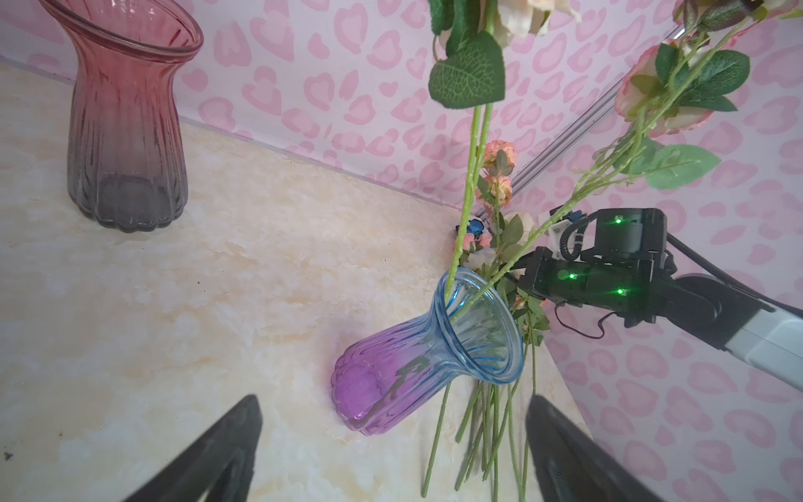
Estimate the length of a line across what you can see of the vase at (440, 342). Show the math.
Real span ≈ 22.7 cm
Edges: (331, 386), (511, 315)
Apparent span = √((511 − 331)² + (386 − 315)²) = 193 px
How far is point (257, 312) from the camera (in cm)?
36.1
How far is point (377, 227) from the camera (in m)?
0.597
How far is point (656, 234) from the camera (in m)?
0.332
